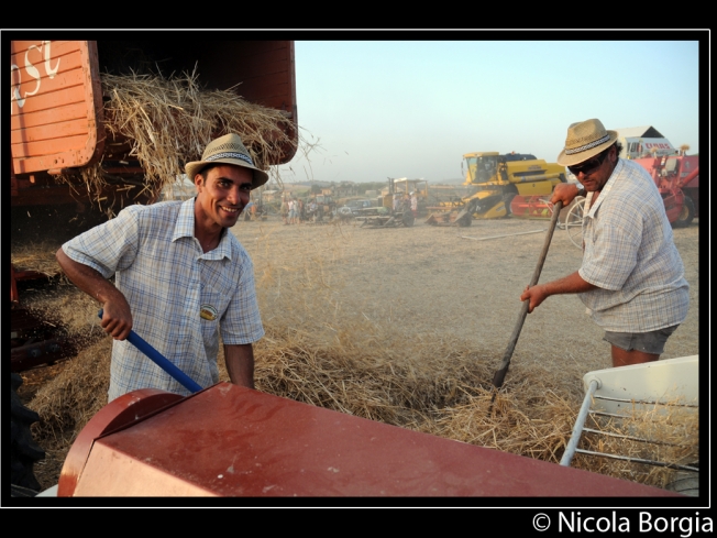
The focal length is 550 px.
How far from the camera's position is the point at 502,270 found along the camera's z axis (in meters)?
11.0

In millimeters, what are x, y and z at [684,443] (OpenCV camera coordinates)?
(1222, 656, 2060)

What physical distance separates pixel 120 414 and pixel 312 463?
0.53 metres

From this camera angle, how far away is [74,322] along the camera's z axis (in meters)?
4.35

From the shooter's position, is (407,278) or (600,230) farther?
(407,278)

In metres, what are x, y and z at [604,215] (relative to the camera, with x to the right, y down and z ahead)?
(1.21, -0.27, 2.71)

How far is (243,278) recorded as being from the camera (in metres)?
2.52

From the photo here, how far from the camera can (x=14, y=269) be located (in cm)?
419

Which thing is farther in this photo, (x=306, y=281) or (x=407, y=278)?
(x=407, y=278)

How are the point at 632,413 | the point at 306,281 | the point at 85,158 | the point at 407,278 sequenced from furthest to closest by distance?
1. the point at 407,278
2. the point at 306,281
3. the point at 85,158
4. the point at 632,413

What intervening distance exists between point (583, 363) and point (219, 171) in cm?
449

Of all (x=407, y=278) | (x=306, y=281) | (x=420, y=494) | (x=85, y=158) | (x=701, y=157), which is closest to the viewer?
(x=420, y=494)

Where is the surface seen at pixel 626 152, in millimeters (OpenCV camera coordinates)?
(8214, -3576, 16847)

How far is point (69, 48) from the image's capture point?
3.07m

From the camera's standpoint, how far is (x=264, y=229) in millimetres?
6107

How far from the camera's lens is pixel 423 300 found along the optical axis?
8725 millimetres

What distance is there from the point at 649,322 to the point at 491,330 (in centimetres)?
416

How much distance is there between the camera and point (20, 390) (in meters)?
4.34

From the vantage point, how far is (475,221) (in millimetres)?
18289

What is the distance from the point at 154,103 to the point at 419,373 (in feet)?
9.00

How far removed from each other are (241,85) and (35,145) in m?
1.56

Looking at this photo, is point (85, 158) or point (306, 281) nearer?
point (85, 158)

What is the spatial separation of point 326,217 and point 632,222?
1387cm
